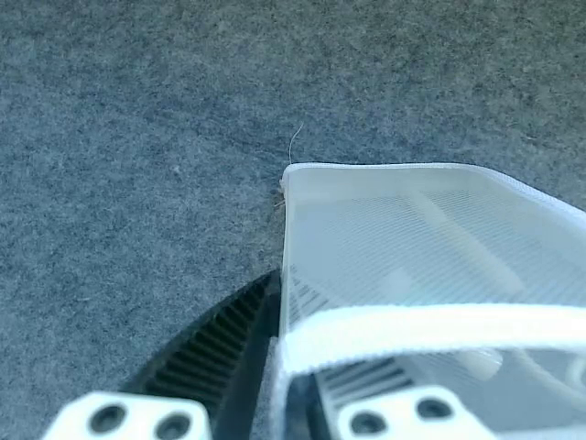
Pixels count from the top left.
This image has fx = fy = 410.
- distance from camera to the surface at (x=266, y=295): 13.1 centimeters.
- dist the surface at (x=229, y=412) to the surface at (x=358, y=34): 27.3 centimeters.
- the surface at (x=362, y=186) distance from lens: 26.9 centimeters.
